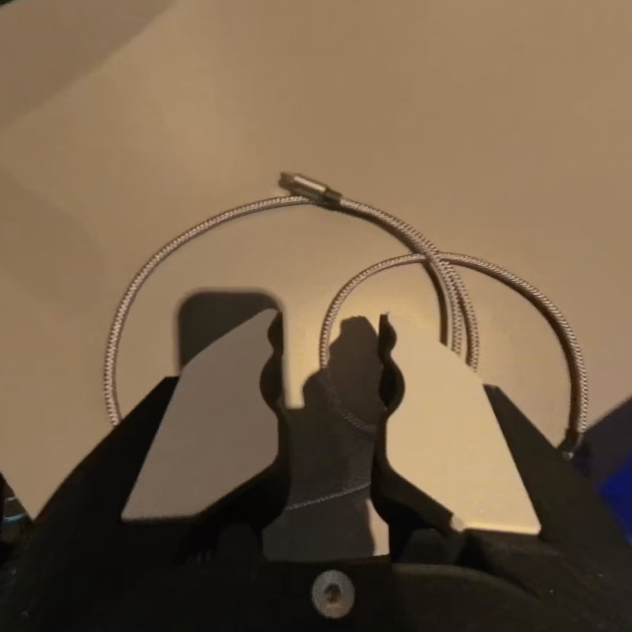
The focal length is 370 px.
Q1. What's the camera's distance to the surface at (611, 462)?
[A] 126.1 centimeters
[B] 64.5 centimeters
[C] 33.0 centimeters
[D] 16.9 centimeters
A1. D

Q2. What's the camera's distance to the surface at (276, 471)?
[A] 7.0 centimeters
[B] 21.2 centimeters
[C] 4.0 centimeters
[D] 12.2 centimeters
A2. A

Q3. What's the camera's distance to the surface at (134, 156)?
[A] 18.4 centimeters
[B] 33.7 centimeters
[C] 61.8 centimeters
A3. A

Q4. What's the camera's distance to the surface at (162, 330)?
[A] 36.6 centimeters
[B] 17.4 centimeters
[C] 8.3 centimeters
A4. B

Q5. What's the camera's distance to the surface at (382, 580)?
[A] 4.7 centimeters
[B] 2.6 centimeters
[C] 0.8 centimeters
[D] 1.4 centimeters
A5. A

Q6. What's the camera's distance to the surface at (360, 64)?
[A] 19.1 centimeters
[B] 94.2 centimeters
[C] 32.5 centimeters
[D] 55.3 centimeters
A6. A

